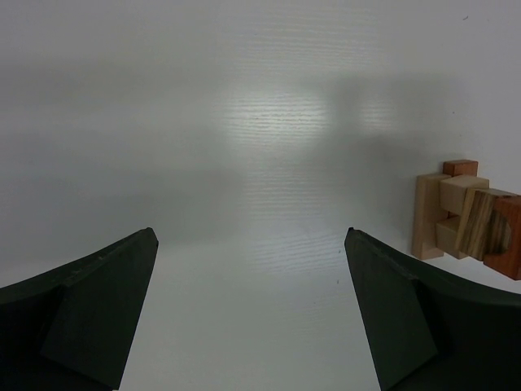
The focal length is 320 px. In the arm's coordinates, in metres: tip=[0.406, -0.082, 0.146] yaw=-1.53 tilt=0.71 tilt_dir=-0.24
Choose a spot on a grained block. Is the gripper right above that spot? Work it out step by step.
Grained block: pixel (429, 213)
Going straight down, the gripper lands at: (219, 187)
Error right in the image ≈ 0.211 m
Error up in the image ≈ -0.036 m
Image right, in the arm's axes = (cos(yaw), sin(yaw)) = (cos(-1.53), sin(-1.53)) = (0.041, -0.999)
Image up, in the arm's axes = (-sin(yaw), cos(yaw)) = (0.999, 0.041)
Move = error right × image right + error up × image up = 0.211 × (0.041, -0.999) + (-0.036) × (0.999, 0.041) = (-0.027, -0.212) m
New position = tip + move = (0.406, -0.082) + (-0.027, -0.212) = (0.379, -0.294) m
Distance to move = √((-0.027)² + (-0.212)²) = 0.214 m
Lined up (within 0.02 m)? 0.214 ≥ 0.02, so no
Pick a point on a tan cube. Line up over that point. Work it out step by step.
Tan cube: pixel (448, 227)
Going straight down, the gripper lands at: (219, 187)
Error right in the image ≈ 0.220 m
Error up in the image ≈ -0.046 m
Image right, in the arm's axes = (cos(yaw), sin(yaw)) = (cos(-1.53), sin(-1.53)) = (0.041, -0.999)
Image up, in the arm's axes = (-sin(yaw), cos(yaw)) = (0.999, 0.041)
Move = error right × image right + error up × image up = 0.220 × (0.041, -0.999) + (-0.046) × (0.999, 0.041) = (-0.037, -0.222) m
New position = tip + move = (0.406, -0.082) + (-0.037, -0.222) = (0.369, -0.304) m
Distance to move = √((-0.037)² + (-0.222)²) = 0.225 m
Lined up already (within 0.02 m)? 0.225 ≥ 0.02, so no
